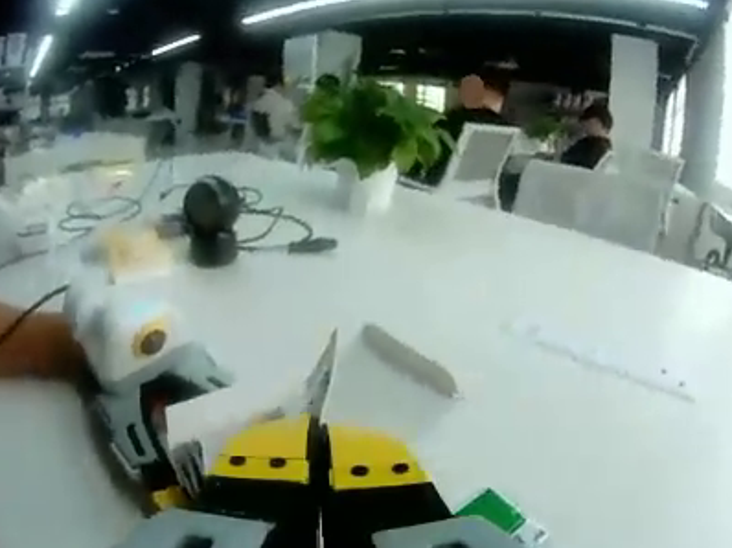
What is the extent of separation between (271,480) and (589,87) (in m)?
4.951

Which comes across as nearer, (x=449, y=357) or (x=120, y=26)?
(x=449, y=357)

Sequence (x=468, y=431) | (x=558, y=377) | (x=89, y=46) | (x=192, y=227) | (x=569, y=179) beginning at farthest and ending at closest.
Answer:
(x=89, y=46)
(x=569, y=179)
(x=192, y=227)
(x=558, y=377)
(x=468, y=431)

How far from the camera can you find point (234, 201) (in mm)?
570

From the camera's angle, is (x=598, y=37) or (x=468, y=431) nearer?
(x=468, y=431)

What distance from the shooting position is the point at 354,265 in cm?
64.6

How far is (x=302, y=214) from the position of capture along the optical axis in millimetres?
893

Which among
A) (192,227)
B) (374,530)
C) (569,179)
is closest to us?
(374,530)

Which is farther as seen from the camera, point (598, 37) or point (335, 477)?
point (598, 37)

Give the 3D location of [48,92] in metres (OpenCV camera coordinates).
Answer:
(-3.888, -2.138, 3.185)

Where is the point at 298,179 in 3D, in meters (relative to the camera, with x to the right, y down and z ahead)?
(-0.227, -0.321, 1.281)

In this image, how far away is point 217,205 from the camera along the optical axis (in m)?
0.550

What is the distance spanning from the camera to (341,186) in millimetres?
931

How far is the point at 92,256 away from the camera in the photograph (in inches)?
20.83

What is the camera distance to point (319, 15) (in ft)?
13.569

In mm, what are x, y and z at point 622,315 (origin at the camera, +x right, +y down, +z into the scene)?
(415, 77, 528)

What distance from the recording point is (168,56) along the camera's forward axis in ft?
12.887

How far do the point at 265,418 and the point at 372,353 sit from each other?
0.264 ft

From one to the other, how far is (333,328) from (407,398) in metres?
0.257

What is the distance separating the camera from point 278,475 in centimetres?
7.8

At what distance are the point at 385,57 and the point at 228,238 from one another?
15.840ft

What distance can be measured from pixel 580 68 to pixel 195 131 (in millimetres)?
4867

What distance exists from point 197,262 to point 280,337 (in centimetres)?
24.9
